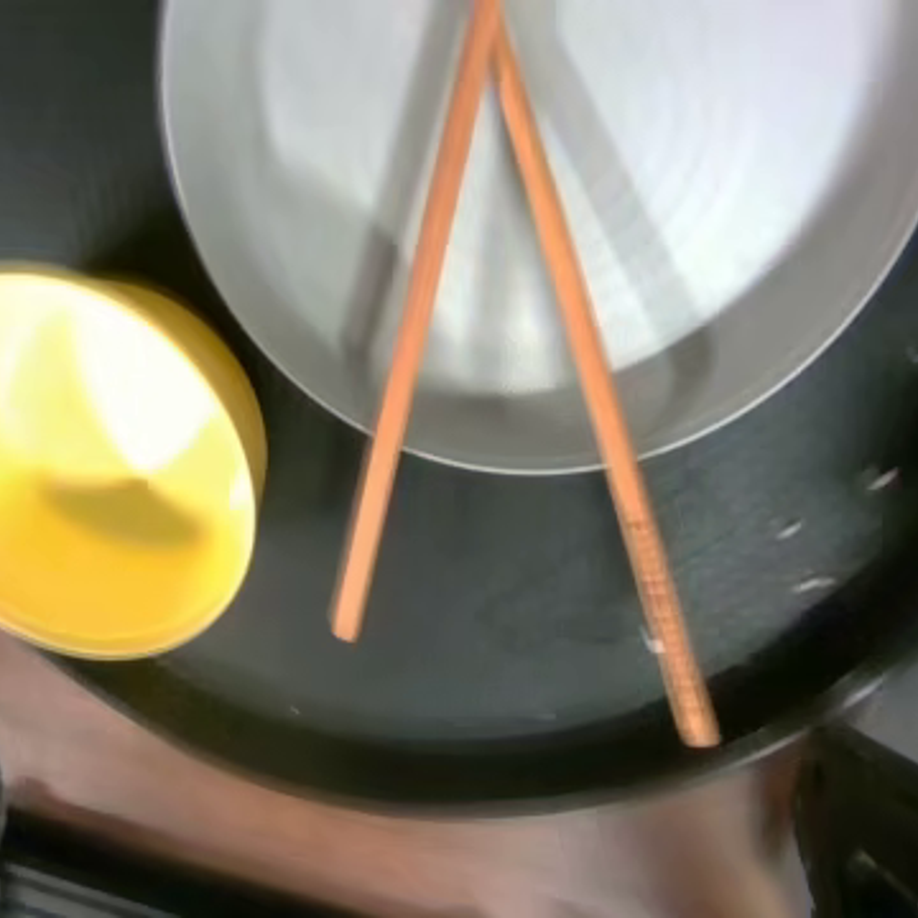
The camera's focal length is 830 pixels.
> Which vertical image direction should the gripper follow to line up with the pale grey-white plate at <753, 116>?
Up.
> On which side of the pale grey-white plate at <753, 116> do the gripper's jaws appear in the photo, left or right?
Left.
